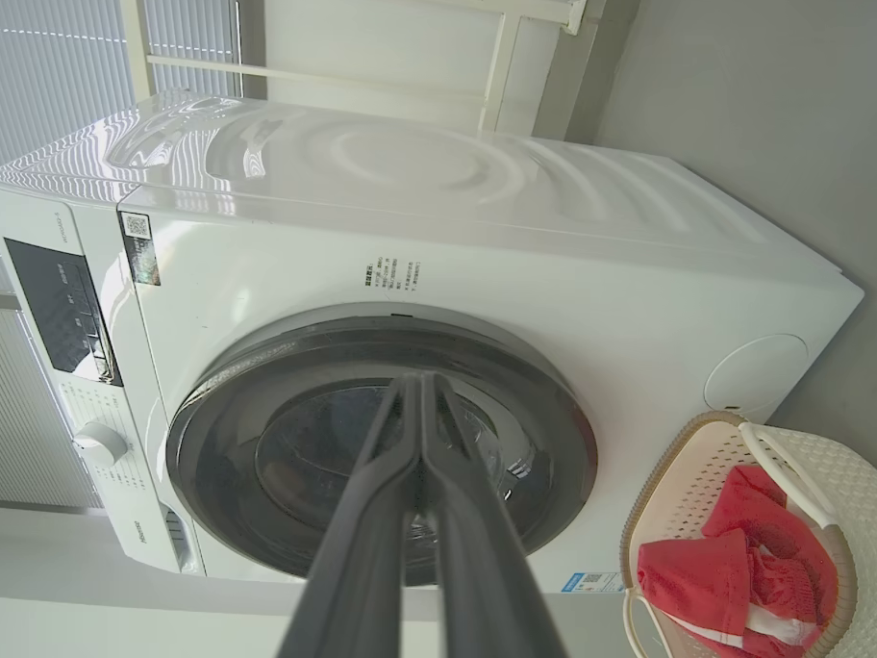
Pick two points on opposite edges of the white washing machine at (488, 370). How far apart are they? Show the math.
True size ≈ 74.5 cm
Edges: (25, 312), (774, 407)
Size in the image = √((774 − 25)² + (407 − 312)²) = 755 px
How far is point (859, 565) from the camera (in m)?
0.33
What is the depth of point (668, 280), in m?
0.40
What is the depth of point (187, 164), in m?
0.48
